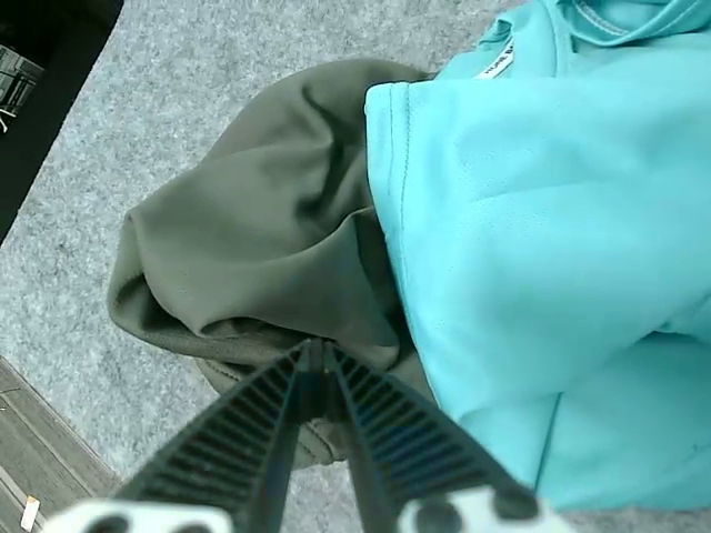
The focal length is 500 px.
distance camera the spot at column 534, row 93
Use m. 0.181 m.
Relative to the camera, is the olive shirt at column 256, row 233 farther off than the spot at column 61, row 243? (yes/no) No.
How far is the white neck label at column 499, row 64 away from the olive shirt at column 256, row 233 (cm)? 12.8 cm.
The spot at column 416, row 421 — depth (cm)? 9.7 cm.
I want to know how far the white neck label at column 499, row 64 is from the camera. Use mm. 219 mm.
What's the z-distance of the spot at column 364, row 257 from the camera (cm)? 20.9 cm.
